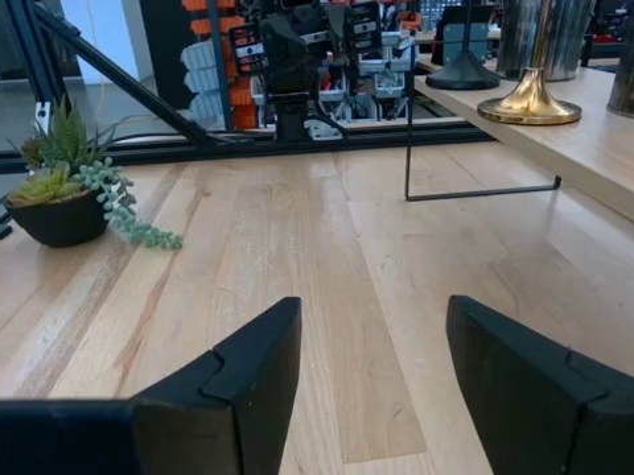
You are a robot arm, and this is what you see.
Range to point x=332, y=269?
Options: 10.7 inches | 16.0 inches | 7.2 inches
16.0 inches
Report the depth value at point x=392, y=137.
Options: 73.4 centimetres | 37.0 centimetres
73.4 centimetres
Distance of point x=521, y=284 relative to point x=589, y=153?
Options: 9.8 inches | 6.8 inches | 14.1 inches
6.8 inches
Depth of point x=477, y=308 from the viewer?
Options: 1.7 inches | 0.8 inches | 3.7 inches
3.7 inches
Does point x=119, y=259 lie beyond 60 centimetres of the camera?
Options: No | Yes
No
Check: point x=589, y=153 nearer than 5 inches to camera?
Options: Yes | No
No
